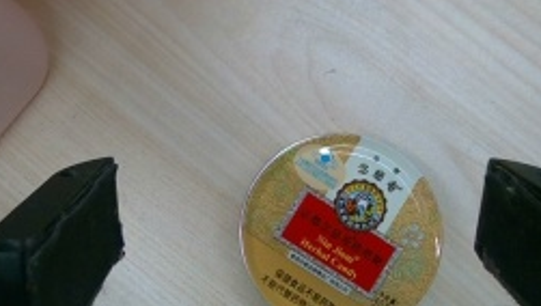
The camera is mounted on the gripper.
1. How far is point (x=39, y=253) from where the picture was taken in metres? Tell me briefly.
0.065 meters from the camera.
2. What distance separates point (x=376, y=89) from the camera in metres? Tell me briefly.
Around 0.191 meters.
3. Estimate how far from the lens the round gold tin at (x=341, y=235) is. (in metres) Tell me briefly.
0.162 meters, roughly.
